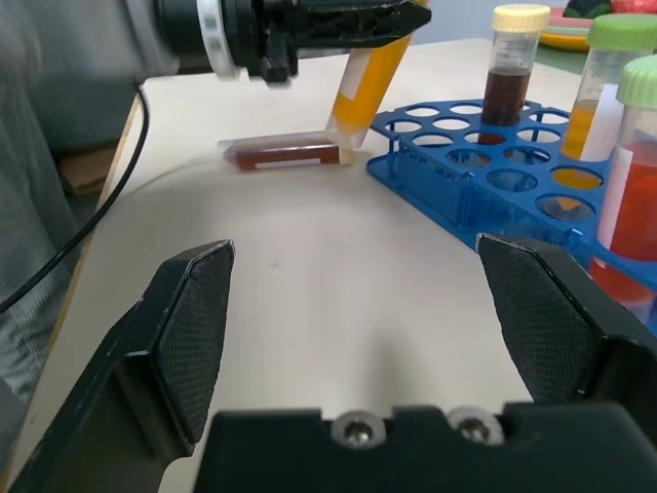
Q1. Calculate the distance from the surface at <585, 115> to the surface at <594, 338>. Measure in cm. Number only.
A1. 21.6

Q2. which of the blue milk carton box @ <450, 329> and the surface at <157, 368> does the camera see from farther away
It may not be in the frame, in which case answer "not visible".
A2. not visible

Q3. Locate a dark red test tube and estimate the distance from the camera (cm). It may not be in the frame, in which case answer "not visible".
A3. <284, 156>, 33.6 centimeters

